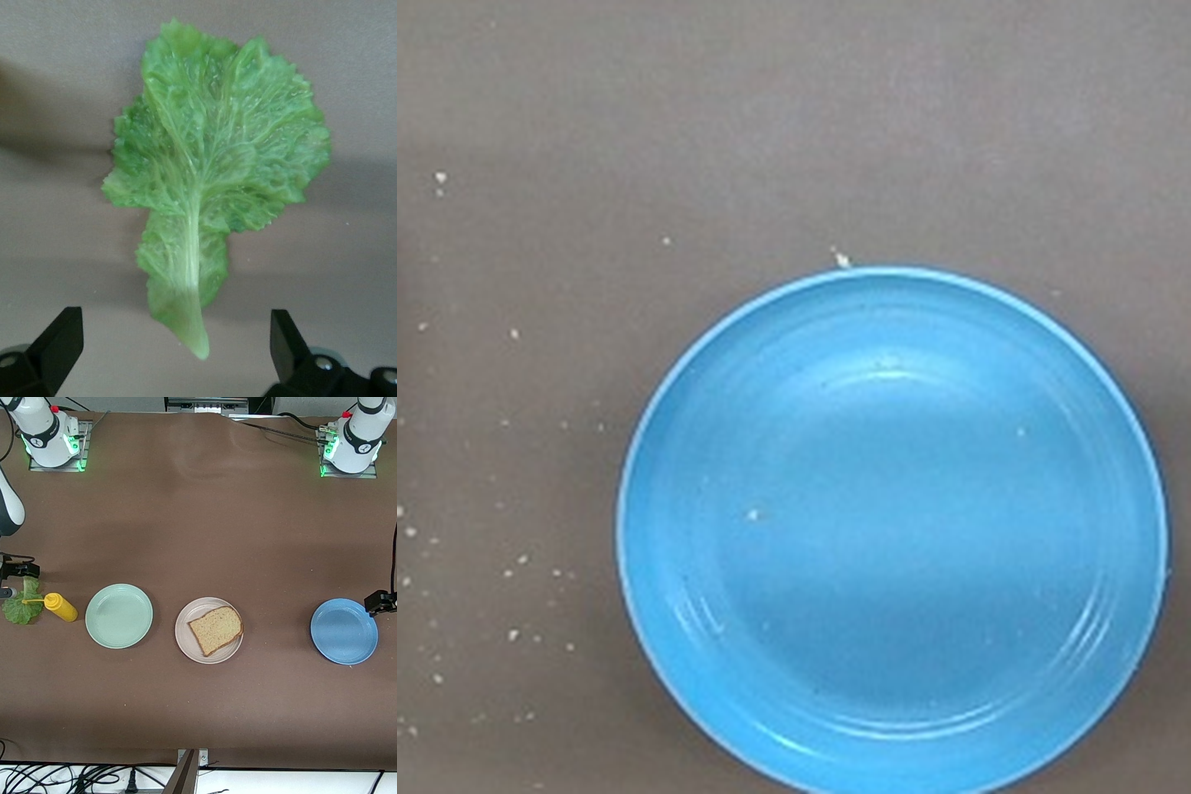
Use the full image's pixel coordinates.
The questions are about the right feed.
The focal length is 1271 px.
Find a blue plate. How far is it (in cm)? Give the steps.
Pixel: (895, 534)
Endpoints: (616, 538), (1165, 538)
Apparent span = 1165 - 616 = 549 px
True span: about 19.8 cm
Distance from the camera = focal length * true span / apparent span = 1271 * 19.8 / 549 = 45.8 cm
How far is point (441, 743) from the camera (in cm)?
49.9
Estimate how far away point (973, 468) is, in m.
0.47
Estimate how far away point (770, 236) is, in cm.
47.1
